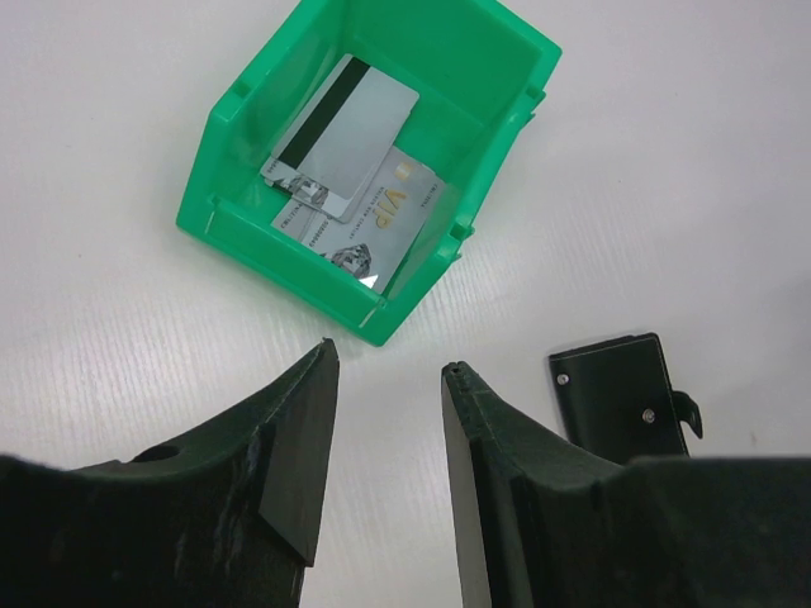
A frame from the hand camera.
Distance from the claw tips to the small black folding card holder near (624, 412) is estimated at 22.3 centimetres.
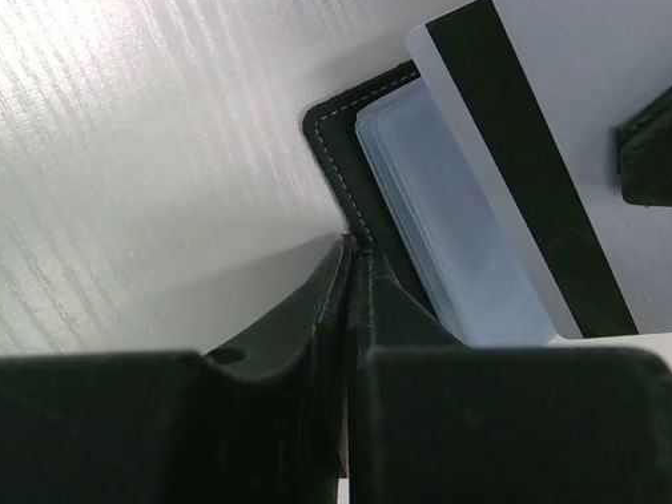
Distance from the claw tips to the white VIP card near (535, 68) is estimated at 7.8 centimetres.
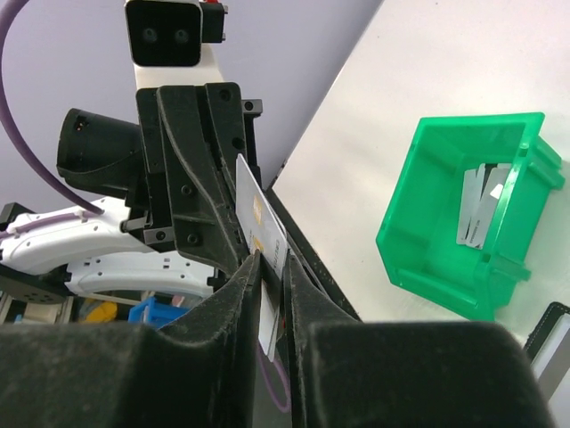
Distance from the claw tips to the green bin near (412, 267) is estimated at 29.2 centimetres.
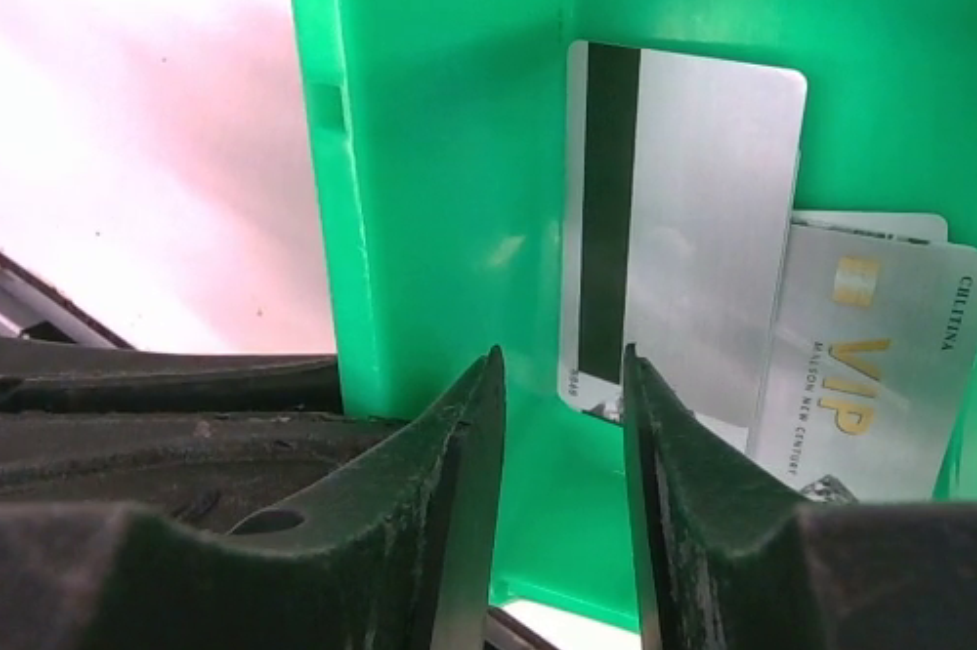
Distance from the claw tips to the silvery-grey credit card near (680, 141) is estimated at 5.9 centimetres.
